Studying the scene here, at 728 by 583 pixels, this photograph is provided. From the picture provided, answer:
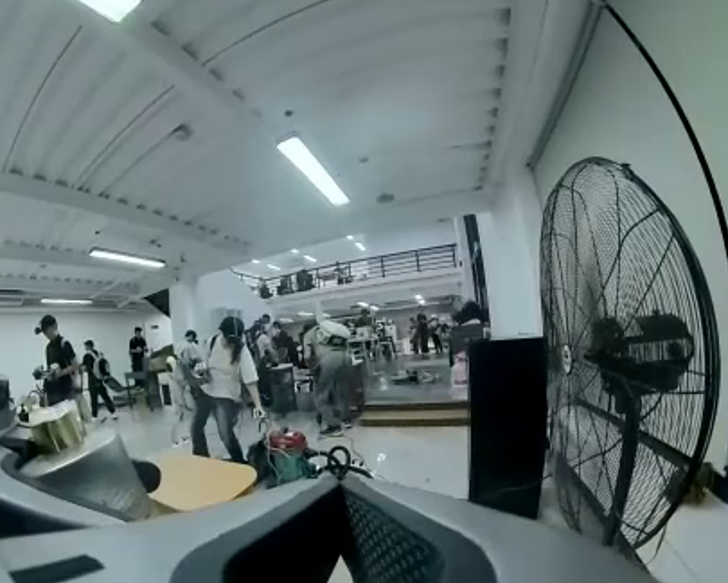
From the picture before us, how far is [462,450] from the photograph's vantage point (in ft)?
7.513

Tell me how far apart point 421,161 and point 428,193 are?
88.2cm

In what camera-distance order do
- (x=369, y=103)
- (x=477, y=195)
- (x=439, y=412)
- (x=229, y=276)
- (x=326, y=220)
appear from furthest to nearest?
(x=229, y=276), (x=326, y=220), (x=477, y=195), (x=439, y=412), (x=369, y=103)

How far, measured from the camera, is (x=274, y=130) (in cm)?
230.4

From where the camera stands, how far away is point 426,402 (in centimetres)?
350.3

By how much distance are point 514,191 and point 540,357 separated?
212.9cm

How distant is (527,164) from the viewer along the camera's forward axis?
2.628 m

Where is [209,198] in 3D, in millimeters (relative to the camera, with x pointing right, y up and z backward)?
(-1942, 1251, -3164)

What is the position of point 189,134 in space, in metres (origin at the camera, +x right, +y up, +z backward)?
(-1.493, 1.462, -2.035)

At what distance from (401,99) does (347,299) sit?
12.353 ft

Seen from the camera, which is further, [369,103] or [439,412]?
[439,412]

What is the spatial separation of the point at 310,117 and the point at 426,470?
3246 millimetres

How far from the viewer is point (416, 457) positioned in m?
2.261

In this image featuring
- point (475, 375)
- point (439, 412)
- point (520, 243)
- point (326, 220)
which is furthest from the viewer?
point (326, 220)

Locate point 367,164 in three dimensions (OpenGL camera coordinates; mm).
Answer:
(52, 1472, -3094)

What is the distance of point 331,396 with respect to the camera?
11.197 ft

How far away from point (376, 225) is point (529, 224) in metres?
2.321

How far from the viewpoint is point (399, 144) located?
2787 mm

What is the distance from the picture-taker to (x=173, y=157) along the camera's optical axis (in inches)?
88.34

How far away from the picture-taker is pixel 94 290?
4317 millimetres

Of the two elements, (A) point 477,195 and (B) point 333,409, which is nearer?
(B) point 333,409

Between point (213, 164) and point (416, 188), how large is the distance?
8.441 ft

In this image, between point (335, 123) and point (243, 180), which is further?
point (243, 180)
